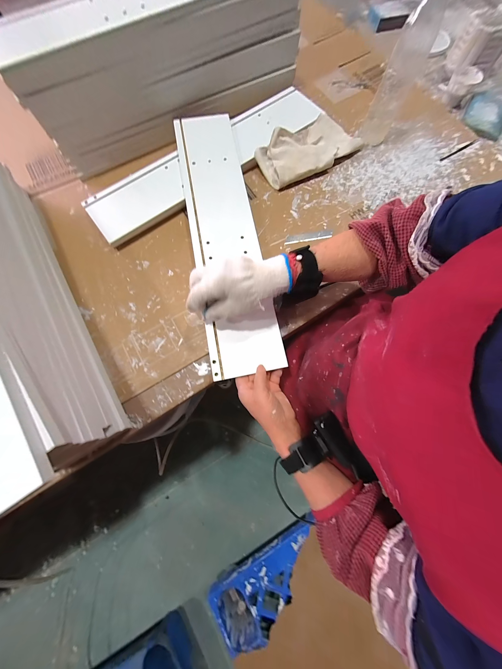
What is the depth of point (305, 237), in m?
0.442
